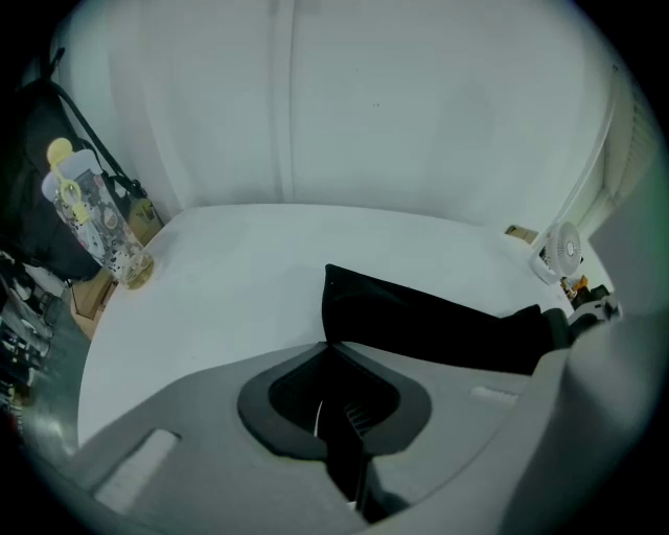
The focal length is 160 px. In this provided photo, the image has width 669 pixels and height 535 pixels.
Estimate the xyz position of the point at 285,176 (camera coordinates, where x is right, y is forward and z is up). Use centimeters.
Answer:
(-10.3, 32.1, 20.2)

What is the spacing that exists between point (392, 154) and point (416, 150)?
65mm

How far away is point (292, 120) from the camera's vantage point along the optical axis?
236mm

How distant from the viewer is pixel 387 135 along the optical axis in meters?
0.27

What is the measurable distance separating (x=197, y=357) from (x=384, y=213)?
40.3cm

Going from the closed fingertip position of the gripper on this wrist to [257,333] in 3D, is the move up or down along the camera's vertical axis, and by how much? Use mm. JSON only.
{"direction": "down", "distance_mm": 22}

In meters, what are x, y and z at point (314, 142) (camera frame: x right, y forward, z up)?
(-0.036, 0.276, 0.253)

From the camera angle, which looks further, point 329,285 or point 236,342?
point 329,285

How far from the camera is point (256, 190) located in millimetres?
334

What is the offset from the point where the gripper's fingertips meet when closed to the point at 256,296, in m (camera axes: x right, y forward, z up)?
(-0.102, 0.076, 0.015)

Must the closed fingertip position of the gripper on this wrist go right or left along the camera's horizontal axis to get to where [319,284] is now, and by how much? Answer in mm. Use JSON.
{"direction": "left", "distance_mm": 24}

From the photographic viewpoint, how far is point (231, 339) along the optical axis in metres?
0.15

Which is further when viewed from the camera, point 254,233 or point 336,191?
point 336,191

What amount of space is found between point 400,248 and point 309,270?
16.3 cm

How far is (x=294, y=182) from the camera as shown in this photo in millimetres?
337

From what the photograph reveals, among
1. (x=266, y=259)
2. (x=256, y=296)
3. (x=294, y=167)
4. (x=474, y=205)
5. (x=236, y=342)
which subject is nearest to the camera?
(x=236, y=342)

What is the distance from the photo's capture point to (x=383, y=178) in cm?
35.3

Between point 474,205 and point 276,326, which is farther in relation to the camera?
point 474,205

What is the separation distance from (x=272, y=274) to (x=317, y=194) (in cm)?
24.9

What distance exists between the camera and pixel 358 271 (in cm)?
22.3

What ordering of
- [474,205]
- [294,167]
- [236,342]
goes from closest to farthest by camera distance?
[236,342] → [294,167] → [474,205]

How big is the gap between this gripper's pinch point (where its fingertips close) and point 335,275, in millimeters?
113

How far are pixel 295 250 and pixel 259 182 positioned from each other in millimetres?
215

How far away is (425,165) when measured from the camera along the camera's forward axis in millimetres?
331

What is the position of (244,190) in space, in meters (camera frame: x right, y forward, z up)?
(-0.208, 0.328, 0.179)

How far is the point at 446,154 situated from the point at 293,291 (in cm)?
48.9

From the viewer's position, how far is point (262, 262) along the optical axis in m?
0.22
